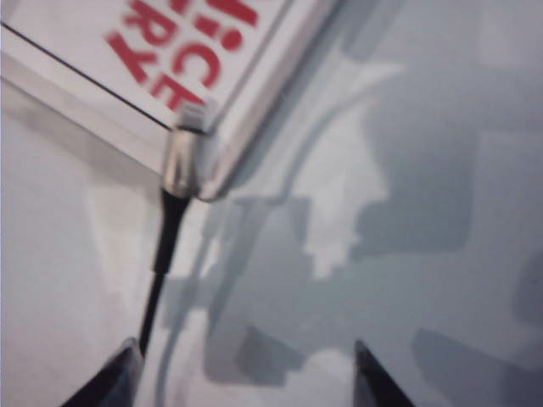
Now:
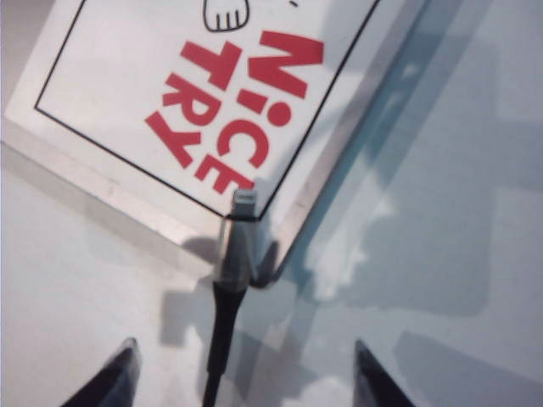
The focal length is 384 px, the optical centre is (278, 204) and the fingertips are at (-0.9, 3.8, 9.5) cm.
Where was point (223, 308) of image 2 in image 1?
[169, 213]
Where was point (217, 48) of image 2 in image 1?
out of view
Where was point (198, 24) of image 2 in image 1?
out of view
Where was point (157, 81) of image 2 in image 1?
[118, 2]
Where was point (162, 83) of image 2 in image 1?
[123, 5]
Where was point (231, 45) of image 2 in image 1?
out of view
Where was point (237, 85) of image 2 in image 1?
[193, 9]
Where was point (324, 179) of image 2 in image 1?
[269, 106]
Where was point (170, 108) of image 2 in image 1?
[130, 29]
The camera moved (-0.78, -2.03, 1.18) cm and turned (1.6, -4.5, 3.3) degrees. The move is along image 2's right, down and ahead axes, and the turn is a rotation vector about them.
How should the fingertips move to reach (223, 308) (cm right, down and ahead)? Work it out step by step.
Same point in image 1: (169, 213)
Lens distortion: small
Without the rotation = (169, 213) rotated by (-1.6, 4.5, -3.3) degrees = (202, 229)
Shift in y = 229 − 308 = -79 px
Pixels from centre = 229 − 204 = 25 px
Depth = (focal length × move down − pixels from centre × move ahead) ÷ shift = (384 × (-2.03) − 25 × 1.18) ÷ (-79) = (-779.52 − 29.5) ÷ (-79) = -809.02 ÷ (-79) = 10.2 cm
Right of the camera = (x − centre x) × depth ÷ focal length = (223 − 278) × 10.2 ÷ 384 = -1.5 cm
Down from the camera = (y − centre y) × depth ÷ focal length = (308 − 204) × 10.2 ÷ 384 = 2.8 cm
Offset = (right, down, depth) − fingertips = (-1.5, 2.8, 10.2) − (-0.9, 3.8, 9.5) = (-0.6, -1.0, 0.7) cm
Is that point where the fingertips would close? maybe
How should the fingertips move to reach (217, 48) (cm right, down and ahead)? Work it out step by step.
Same point in image 1: out of view, so can't triangulate
Depth by eye ≈ 10.6 cm
Right of the camera = (x − centre x) × depth ÷ focal length = (217 − 278) × 10.6 ÷ 384 = -1.7 cm
Down from the camera = (y − centre y) × depth ÷ focal length = (48 − 204) × 10.6 ÷ 384 = -4.3 cm
Offset = (right, down, depth) − fingertips = (-1.7, -4.3, 10.6) − (-0.9, 3.8, 9.5) = (-0.8, -8.1, 1.1) cm
Is that point where the fingertips would close? no
